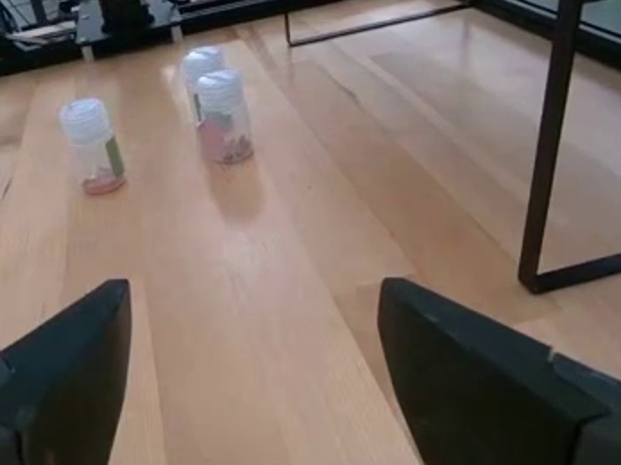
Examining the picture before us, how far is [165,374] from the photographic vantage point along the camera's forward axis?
0.264 metres

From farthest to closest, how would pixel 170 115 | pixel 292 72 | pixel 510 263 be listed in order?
1. pixel 292 72
2. pixel 170 115
3. pixel 510 263

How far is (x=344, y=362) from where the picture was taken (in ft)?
0.878

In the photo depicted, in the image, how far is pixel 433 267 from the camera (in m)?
0.317

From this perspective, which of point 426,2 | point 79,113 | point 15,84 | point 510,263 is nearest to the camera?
point 510,263

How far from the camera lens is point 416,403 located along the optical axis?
0.099m

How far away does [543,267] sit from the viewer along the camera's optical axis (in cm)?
31.2

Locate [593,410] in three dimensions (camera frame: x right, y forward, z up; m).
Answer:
(0.029, 0.067, -0.019)

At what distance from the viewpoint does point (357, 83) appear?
518mm

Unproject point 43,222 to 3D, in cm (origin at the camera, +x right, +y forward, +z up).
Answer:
(-18.3, 37.4, 0.6)

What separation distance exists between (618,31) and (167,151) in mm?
378

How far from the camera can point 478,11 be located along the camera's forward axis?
652mm

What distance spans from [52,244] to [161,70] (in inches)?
11.83

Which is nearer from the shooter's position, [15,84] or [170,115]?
[170,115]

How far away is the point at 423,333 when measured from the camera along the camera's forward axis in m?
0.095

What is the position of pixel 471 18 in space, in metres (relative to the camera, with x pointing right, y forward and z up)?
(0.165, 0.632, 0.225)

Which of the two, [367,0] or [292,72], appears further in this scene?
[367,0]

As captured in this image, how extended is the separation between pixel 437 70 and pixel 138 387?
0.390 metres

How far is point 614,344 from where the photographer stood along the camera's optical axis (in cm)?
27.1

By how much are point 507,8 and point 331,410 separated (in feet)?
1.683

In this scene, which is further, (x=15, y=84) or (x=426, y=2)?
(x=426, y=2)

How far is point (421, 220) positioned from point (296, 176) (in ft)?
0.311

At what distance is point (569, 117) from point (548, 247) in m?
0.154
